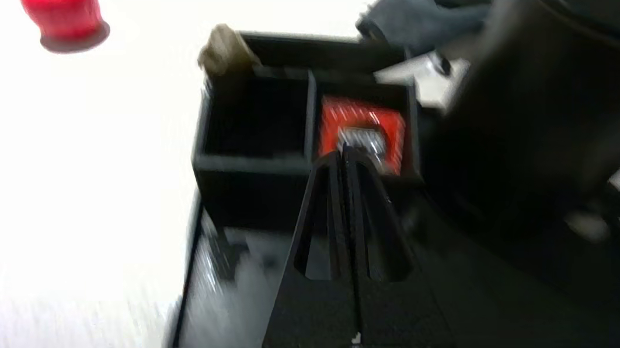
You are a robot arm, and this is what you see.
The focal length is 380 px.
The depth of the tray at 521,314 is 258mm.
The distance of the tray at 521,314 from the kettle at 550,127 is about 133mm.
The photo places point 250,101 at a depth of 314mm.
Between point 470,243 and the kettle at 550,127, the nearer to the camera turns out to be the kettle at 550,127.
